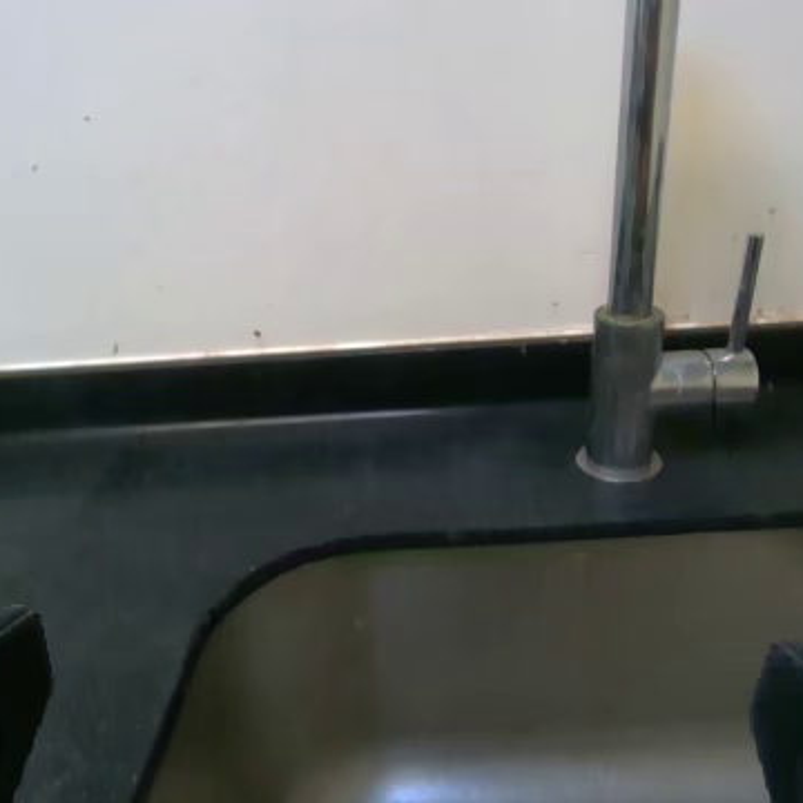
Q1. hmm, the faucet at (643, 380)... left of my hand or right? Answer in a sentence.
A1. Relative to the gripper, the faucet at (643, 380) is on the right.

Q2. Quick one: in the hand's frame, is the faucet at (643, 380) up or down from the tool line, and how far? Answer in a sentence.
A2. The up/down offset of the faucet at (643, 380) from the tool axis, in gripper coordinates, is 0.099 m down.

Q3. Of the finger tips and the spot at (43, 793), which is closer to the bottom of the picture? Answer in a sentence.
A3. The spot at (43, 793) is closer to the bottom edge than the finger tips.

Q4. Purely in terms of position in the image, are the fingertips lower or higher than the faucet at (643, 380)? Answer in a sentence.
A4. The fingertips are lower in the image.

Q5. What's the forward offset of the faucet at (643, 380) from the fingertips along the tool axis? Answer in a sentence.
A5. The axial distance from the jaws to the faucet at (643, 380) is 0.281 m.

